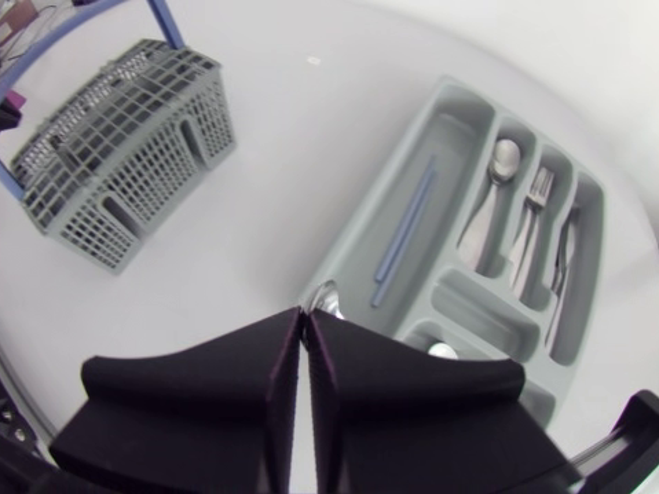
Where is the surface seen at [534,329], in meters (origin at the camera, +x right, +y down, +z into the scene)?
(0.198, 0.081, 0.247)

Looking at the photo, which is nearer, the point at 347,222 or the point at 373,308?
the point at 373,308

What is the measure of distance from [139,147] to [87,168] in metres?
0.049

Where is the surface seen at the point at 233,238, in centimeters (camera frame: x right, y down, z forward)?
(-9.6, -0.8, 30.4)

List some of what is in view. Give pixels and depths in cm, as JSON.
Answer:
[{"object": "spoon", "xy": [502, 156], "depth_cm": 34.4}, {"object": "blue rod", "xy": [402, 234], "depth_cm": 31.2}, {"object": "fork", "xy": [534, 207], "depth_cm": 33.7}, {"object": "organizer", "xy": [379, 191], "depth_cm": 28.0}]

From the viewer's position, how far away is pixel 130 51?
24.8 centimetres

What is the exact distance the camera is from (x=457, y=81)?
0.340 metres

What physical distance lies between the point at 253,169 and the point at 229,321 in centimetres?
16.8

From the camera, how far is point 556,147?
0.316 meters

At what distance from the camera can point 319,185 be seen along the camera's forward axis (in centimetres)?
33.4

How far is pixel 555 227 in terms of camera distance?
1.011 feet

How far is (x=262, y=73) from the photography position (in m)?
0.402

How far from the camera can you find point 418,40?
0.473 metres

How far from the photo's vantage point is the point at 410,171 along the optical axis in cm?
34.6

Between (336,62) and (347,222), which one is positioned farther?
(336,62)

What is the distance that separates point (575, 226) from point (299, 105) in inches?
16.46

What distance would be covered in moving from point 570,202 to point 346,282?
29.6cm

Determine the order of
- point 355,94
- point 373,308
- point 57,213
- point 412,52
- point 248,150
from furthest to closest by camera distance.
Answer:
point 412,52
point 355,94
point 248,150
point 373,308
point 57,213
